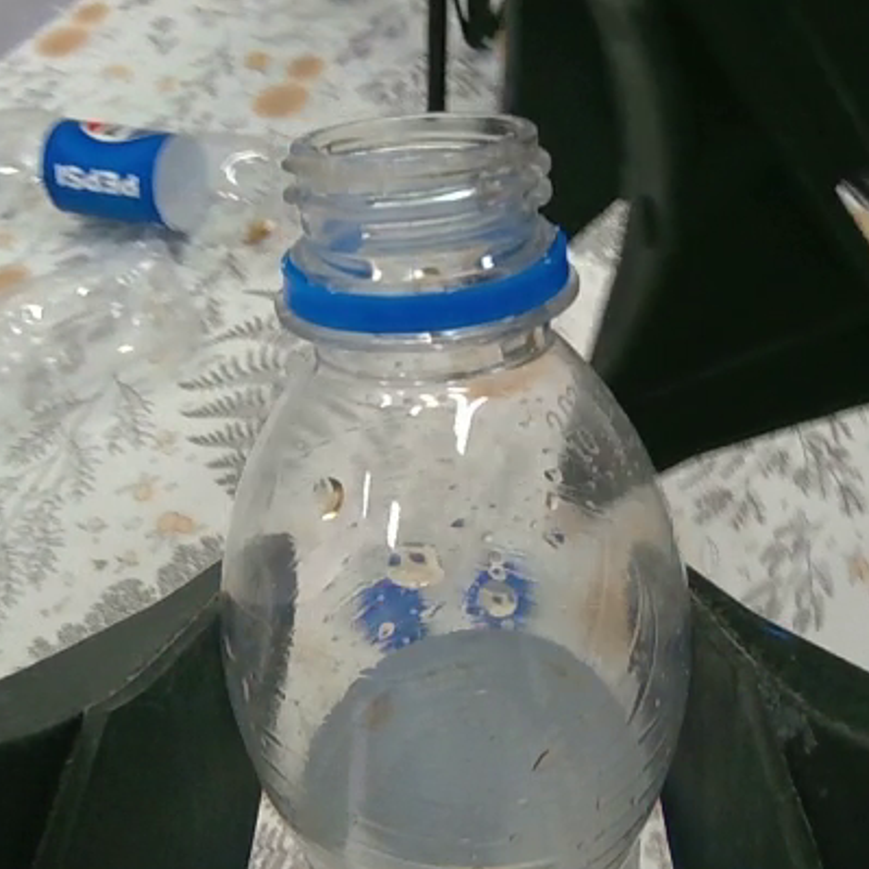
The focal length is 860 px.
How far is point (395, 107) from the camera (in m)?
0.584
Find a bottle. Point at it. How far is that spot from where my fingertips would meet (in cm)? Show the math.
Where the fingertips would meet: pixel (462, 560), depth: about 14.9 cm
Bottle: pixel (103, 170), depth: about 48.5 cm
Forward = object depth - fingertip depth = 48.5 - 14.9 = 33.6 cm
Right of the fingertips: about -20.9 cm
Down from the fingertips: about -18.1 cm
Straight-line distance = sqrt(forward^2 + right^2 + down^2) = sqrt(33.6^2 + (-20.9)^2 + (-18.1)^2) = 43.5 cm
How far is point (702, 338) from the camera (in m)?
0.157
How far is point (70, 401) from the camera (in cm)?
46.2
